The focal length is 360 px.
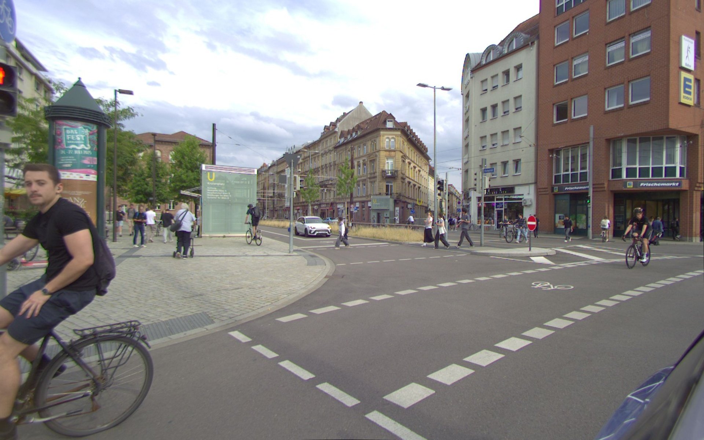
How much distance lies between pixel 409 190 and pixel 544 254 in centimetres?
5434

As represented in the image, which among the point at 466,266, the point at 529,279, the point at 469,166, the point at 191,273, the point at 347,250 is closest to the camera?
the point at 529,279

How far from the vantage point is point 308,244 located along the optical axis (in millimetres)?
19792

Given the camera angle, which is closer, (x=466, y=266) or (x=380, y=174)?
(x=466, y=266)

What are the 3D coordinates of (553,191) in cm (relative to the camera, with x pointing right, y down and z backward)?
(1805, -205, -3188)

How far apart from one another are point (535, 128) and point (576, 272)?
2764 cm

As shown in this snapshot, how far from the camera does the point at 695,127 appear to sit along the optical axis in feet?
81.7

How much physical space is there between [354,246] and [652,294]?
12.5 meters

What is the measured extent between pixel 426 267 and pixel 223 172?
16.5 m

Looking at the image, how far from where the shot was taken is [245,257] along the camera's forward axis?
1297 cm

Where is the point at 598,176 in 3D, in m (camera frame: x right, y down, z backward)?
(19.35, -2.95, -28.02)

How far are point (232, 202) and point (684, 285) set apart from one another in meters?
21.6

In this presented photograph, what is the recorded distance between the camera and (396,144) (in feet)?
194

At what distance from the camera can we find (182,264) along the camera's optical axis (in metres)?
10.8

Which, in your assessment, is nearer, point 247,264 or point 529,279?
point 529,279

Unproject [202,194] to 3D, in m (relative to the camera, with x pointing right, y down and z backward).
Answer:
(-9.02, -1.31, -22.72)

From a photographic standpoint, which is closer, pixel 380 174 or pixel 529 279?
pixel 529 279

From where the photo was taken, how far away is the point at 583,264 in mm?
11039

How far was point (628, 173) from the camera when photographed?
88.0 ft

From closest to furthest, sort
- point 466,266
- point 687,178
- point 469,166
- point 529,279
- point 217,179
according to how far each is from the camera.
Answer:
point 529,279 < point 466,266 < point 217,179 < point 687,178 < point 469,166

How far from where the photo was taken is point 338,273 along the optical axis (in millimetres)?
10127

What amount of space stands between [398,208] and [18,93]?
56.4 m

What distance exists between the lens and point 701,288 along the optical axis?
7.67 m
